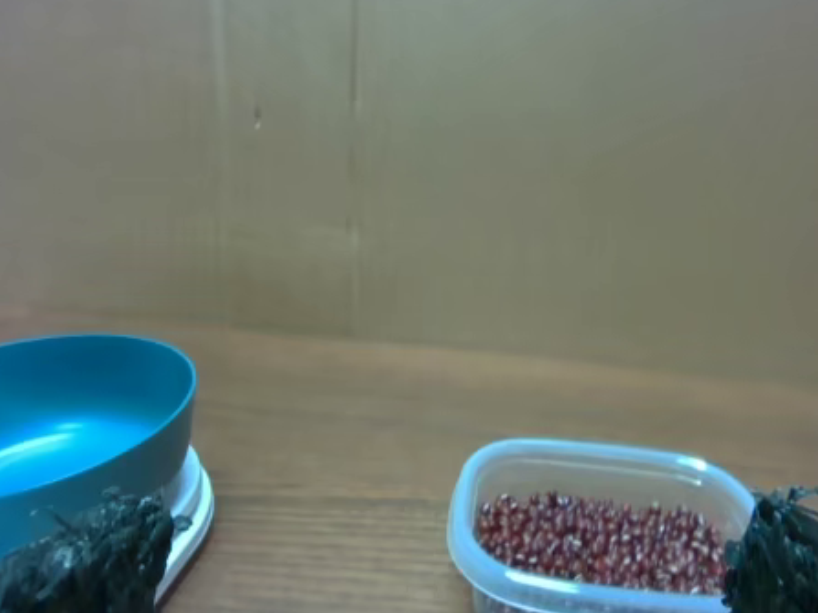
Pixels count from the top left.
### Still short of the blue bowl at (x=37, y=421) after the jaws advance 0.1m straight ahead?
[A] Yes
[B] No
A

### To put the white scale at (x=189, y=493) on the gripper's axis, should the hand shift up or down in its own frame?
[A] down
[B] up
A

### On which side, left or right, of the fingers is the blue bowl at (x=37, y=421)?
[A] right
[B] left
B

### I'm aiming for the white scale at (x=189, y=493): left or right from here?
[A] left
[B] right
A

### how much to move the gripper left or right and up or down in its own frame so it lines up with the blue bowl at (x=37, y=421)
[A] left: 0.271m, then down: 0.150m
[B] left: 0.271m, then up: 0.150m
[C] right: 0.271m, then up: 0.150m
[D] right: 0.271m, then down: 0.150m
A

